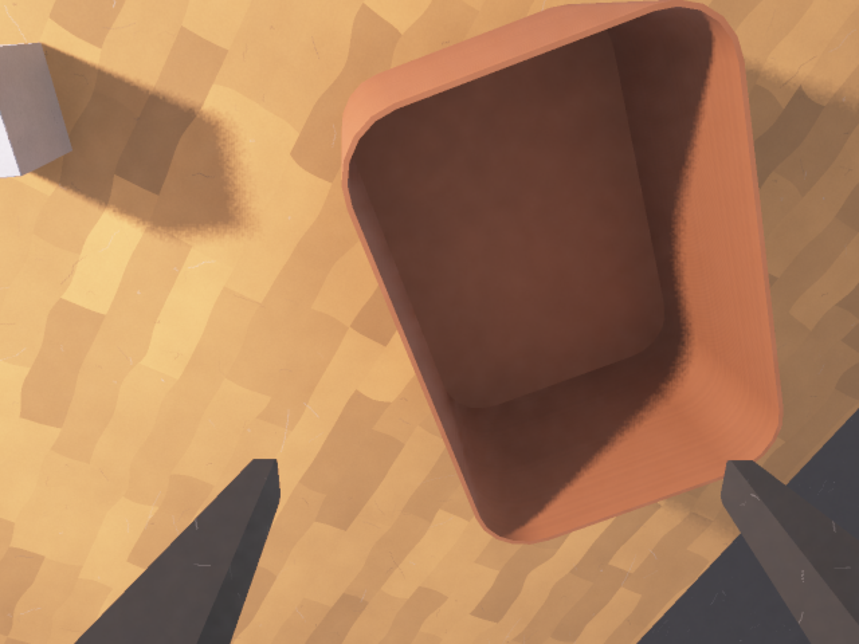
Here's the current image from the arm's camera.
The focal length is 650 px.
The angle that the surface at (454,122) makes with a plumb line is 90°.
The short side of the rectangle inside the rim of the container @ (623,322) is 11.2 cm.
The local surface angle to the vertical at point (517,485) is 0°.
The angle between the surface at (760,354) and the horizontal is 90°.
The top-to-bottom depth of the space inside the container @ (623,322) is 9.1 cm.
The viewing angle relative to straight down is 26°.
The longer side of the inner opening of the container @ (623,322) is 16.2 cm.
